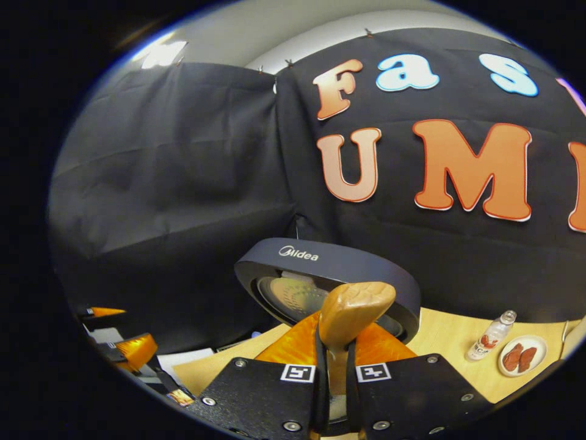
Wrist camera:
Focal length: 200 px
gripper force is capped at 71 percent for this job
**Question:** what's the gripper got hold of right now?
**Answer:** a wooden handle

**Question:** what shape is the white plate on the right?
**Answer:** round

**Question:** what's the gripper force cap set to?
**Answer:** 71 percent

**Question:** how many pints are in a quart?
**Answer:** 2 pints

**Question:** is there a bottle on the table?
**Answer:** yes, there is

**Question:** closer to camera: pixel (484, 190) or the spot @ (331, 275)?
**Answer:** the spot @ (331, 275)

